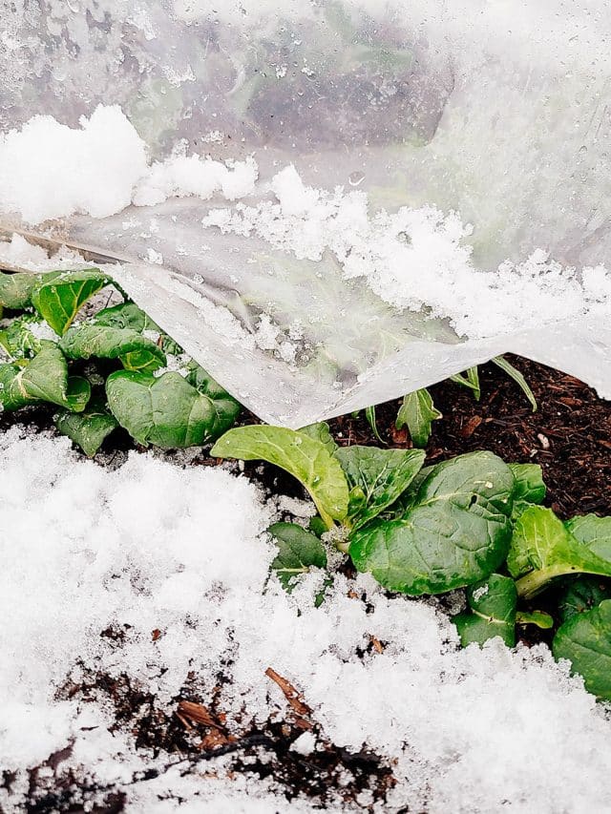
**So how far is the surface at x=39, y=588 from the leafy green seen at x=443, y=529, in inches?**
9.7 inches

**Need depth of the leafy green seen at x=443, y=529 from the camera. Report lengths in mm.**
646 millimetres

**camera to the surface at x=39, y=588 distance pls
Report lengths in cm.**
66.2 centimetres

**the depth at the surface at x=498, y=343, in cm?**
65.6 centimetres

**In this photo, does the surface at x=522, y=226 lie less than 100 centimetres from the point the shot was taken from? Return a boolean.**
true

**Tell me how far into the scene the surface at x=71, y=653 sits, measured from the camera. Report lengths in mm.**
648 millimetres

